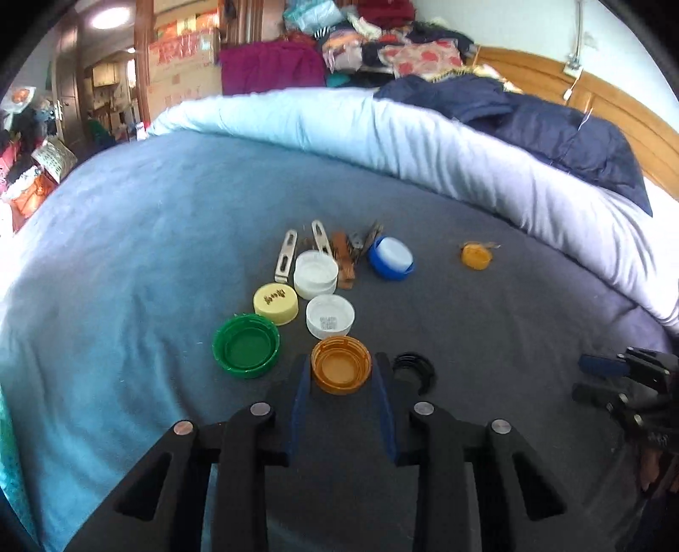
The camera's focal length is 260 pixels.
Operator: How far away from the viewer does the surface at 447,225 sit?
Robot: Roughly 26.2 centimeters.
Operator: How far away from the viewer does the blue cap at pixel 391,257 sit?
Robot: Roughly 19.6 centimeters.
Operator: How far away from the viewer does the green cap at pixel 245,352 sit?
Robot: Roughly 14.1 centimeters.
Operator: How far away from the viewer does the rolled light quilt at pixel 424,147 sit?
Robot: Roughly 30.1 centimeters.
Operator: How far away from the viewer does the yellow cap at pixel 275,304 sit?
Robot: Roughly 16.0 centimeters.
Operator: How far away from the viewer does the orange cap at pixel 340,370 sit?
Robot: Roughly 11.9 centimeters.
